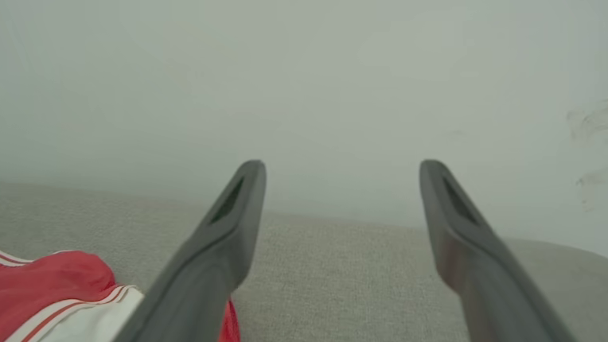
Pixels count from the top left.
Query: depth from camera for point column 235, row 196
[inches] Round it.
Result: 4
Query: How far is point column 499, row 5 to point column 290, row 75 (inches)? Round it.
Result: 12
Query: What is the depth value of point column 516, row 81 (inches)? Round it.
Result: 20
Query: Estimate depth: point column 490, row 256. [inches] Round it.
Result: 3
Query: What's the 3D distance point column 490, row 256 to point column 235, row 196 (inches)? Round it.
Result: 2
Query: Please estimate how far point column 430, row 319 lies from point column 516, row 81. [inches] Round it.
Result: 15
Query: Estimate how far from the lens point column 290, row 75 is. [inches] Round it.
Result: 23
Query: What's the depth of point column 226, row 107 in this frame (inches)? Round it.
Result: 24
